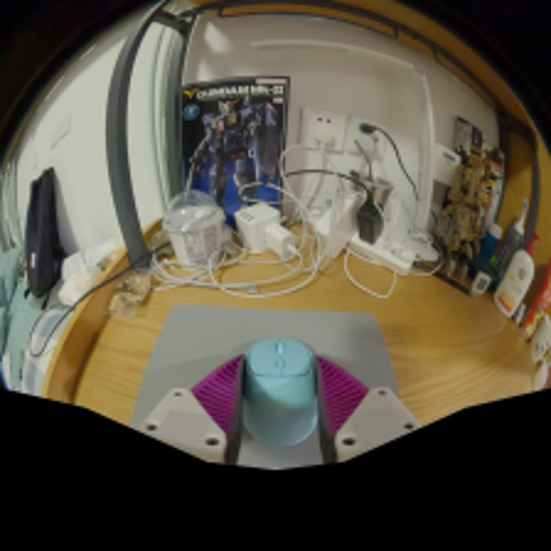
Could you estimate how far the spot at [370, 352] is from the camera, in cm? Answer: About 21.5 cm
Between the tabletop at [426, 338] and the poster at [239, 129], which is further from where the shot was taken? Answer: The poster
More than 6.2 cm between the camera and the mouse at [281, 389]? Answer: Yes
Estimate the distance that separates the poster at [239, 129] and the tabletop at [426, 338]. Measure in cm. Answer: About 42.3 cm
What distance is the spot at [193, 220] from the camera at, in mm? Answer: About 279 mm
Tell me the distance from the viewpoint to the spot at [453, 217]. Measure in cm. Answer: About 33.2 cm
